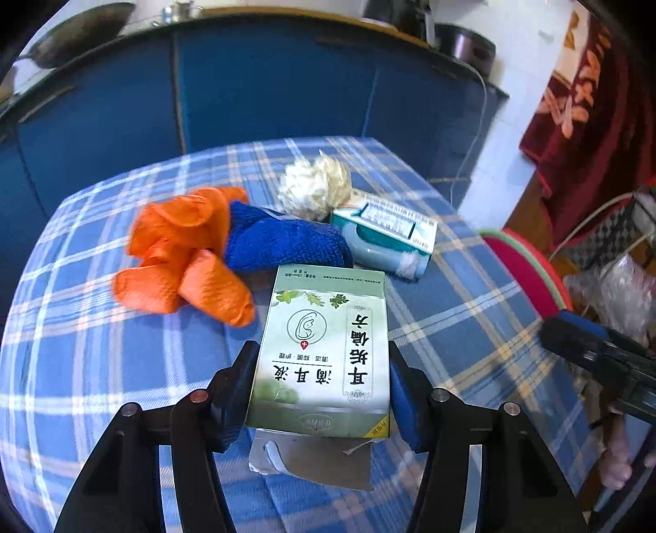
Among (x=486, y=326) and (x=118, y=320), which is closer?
(x=118, y=320)

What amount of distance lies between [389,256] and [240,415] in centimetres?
14.5

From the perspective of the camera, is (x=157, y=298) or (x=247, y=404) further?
(x=157, y=298)

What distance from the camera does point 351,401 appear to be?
0.090 metres

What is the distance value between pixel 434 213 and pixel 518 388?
199 millimetres

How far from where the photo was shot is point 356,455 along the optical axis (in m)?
0.089

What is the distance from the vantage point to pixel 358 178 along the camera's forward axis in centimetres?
28.4

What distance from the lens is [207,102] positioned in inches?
14.58

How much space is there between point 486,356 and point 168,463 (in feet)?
0.714

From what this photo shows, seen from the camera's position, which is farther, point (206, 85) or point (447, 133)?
point (447, 133)

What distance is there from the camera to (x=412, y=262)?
17.7 centimetres

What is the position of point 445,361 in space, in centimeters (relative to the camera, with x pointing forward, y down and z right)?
(15.0, 5.4, 8.2)

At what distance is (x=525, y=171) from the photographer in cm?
78.5

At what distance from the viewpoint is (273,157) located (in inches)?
11.72

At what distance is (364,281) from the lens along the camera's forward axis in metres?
0.126

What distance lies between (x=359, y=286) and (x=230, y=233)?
0.077m

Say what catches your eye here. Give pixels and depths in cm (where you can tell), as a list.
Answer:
- crumpled paper ball [316,188]: 18.5 cm
- orange net bag [181,246]
- pale bottle [381,254]: 18.2 cm
- teal box [390,225]: 19.9 cm
- blue net [283,242]
- blue checked tablecloth [82,369]

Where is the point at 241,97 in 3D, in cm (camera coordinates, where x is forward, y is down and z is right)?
(39.7, -37.2, -16.5)
